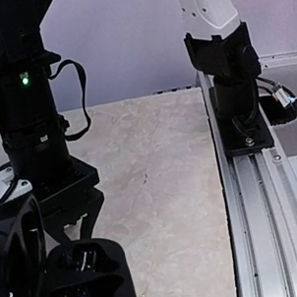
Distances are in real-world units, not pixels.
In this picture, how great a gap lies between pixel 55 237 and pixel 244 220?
0.199 meters

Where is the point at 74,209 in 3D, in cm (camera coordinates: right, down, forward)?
(-6.6, 5.5, 30.6)

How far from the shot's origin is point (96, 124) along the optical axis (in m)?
0.618

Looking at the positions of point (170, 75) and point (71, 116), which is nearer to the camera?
point (71, 116)

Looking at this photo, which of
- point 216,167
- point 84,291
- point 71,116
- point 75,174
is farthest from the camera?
point 71,116

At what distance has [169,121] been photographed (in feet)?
1.871

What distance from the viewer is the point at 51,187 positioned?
29.8cm

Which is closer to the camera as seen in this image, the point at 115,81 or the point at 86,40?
the point at 86,40

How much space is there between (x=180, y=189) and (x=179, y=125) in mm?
151

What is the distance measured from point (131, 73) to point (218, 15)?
0.347m

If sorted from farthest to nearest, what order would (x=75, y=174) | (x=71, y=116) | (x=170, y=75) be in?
(x=170, y=75) → (x=71, y=116) → (x=75, y=174)

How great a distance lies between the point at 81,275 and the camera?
81 mm

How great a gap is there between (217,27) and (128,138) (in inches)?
9.05

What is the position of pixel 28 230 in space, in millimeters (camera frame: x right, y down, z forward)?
(-31, 22, 86)

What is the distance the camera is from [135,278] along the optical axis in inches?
13.02

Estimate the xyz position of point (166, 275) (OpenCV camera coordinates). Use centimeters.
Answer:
(2.1, 12.4, 32.7)

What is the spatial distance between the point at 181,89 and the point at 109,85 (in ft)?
0.522

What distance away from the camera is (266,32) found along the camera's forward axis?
67.0 cm

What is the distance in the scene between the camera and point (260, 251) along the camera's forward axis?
32.4 centimetres

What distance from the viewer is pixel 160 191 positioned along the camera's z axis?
434 millimetres

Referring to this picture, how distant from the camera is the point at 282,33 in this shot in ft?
2.194

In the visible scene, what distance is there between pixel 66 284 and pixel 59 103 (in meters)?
0.727

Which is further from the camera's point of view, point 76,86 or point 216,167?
point 76,86
